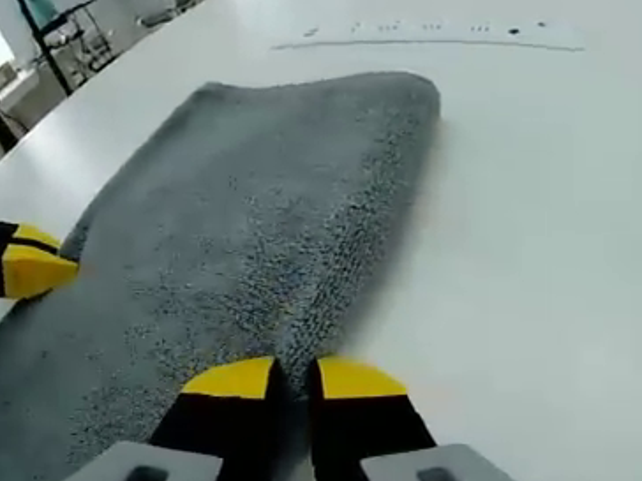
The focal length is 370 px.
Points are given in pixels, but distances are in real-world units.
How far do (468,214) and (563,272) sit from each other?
0.05 meters

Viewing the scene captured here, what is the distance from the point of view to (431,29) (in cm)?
28.0

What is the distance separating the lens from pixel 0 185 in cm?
36.4

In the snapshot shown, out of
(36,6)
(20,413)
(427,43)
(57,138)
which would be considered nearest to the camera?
(20,413)

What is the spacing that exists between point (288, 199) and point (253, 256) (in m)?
0.03

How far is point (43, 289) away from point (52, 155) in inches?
11.11

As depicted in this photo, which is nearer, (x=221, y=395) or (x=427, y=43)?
(x=221, y=395)

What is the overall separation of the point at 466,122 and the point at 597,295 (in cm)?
12.1

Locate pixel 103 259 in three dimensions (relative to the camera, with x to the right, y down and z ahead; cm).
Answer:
(-11.5, 1.3, 17.5)

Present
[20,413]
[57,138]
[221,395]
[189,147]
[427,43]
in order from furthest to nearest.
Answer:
[57,138]
[427,43]
[189,147]
[20,413]
[221,395]

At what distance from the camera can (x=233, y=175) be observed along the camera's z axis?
0.18 m

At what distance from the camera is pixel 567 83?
189 mm

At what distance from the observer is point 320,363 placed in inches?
4.26

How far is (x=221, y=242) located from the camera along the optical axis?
0.15 m

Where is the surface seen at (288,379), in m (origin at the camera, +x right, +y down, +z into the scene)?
(-0.009, 0.044, 0.112)

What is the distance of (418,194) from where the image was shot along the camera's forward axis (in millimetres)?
170

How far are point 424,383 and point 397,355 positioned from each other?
1.5cm

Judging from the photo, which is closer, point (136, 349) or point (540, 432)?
point (540, 432)

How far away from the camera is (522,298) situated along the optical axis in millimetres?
125

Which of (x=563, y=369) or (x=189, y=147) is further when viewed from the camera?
(x=189, y=147)

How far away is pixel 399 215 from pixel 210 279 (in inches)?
3.38

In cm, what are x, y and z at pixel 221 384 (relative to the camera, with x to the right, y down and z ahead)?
(-2.5, 3.9, 9.1)

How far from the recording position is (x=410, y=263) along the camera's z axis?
0.490 feet
